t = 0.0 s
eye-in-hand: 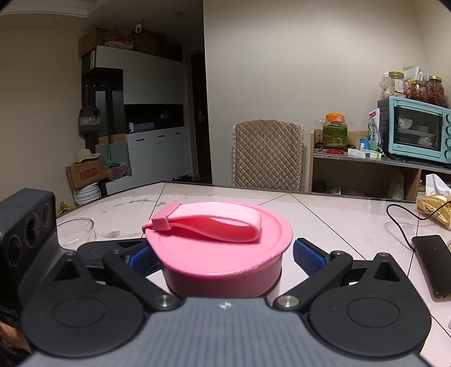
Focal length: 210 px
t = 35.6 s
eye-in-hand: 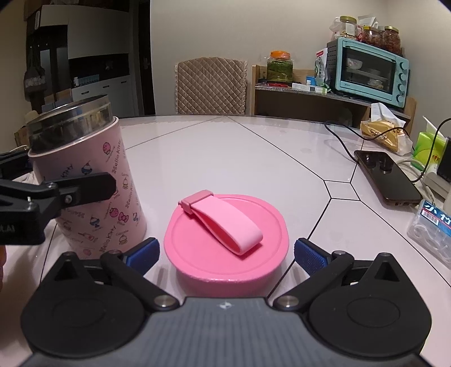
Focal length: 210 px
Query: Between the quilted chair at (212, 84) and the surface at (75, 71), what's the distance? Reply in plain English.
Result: Going straight from the quilted chair at (212, 84) to the surface at (75, 71) covers 1.94 m.
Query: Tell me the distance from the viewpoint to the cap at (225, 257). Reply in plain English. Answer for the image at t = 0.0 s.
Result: In camera coordinates, the cap at (225, 257) has a depth of 0.10 m.
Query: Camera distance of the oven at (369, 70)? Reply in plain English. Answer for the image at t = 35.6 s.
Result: Seen from the camera, the oven at (369, 70) lies at a depth of 0.76 m.
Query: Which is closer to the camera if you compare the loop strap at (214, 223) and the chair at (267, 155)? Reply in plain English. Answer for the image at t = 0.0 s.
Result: Of the loop strap at (214, 223) and the chair at (267, 155), the lower depth value goes to the loop strap.
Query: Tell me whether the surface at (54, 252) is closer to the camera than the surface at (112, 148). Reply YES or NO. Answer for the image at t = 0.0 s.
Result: YES.
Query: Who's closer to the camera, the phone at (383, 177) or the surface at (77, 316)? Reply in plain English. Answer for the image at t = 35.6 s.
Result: Checking the phone at (383, 177) against the surface at (77, 316), the one with less depth is the surface at (77, 316).
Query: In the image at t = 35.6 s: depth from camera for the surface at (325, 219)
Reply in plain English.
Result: The range from the camera to the surface at (325, 219) is 0.21 m.
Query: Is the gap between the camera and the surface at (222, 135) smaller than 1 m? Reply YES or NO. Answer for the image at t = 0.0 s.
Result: NO.
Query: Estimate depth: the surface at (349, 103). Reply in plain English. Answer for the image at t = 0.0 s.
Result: The distance between the lens and the surface at (349, 103) is 1.02 m.
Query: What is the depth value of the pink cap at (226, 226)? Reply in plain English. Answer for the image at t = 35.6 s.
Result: The pink cap at (226, 226) has a depth from the camera of 0.13 m.
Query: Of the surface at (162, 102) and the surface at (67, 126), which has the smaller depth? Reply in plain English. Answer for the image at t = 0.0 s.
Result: The nearer to the camera, of the surface at (162, 102) and the surface at (67, 126), is the surface at (67, 126).
